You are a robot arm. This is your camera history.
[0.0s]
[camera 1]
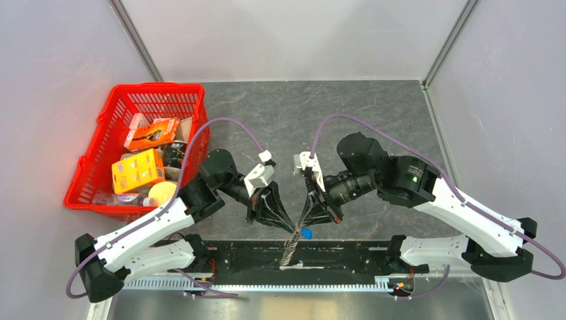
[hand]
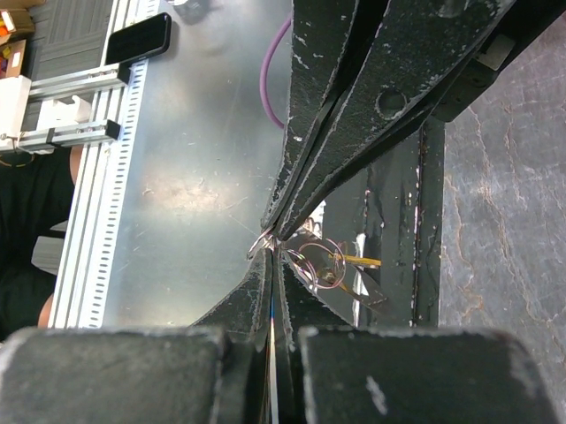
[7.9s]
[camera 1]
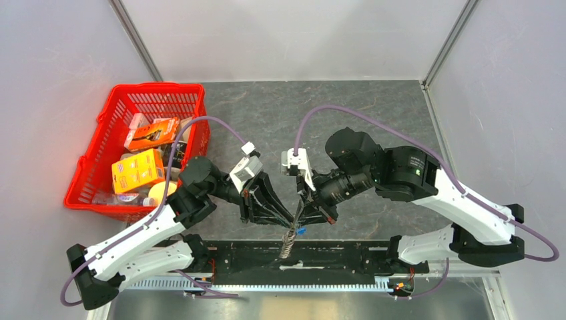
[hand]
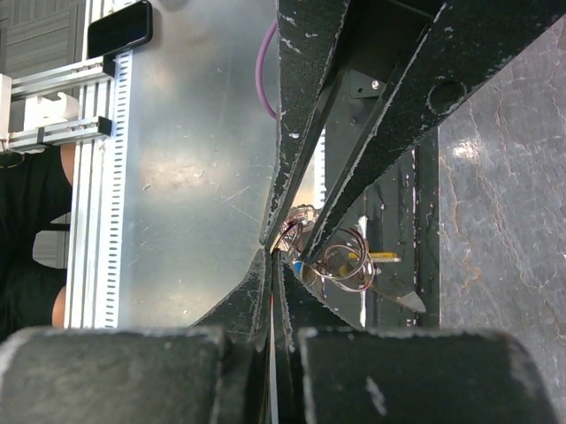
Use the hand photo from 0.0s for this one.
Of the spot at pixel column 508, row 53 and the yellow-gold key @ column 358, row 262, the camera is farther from the yellow-gold key @ column 358, row 262.
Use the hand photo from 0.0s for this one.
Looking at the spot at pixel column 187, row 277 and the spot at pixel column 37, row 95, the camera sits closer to the spot at pixel column 187, row 277.
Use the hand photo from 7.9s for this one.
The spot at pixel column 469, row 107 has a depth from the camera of 17.8 in.
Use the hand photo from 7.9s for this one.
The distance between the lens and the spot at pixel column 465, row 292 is 17.2 in.
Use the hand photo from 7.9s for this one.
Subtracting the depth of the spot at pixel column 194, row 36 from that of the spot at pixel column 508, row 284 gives -7.5 in.
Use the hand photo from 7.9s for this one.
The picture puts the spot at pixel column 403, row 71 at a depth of 4.0 in.
